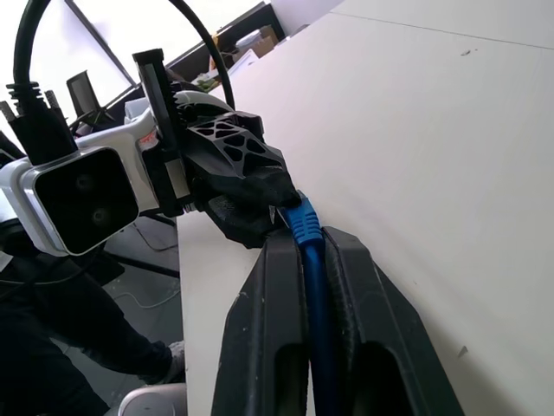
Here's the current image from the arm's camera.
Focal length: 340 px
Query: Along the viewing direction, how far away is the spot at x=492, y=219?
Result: 19.4 cm
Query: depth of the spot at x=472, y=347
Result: 15.8 cm
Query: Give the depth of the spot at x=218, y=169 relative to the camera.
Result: 12.8 cm
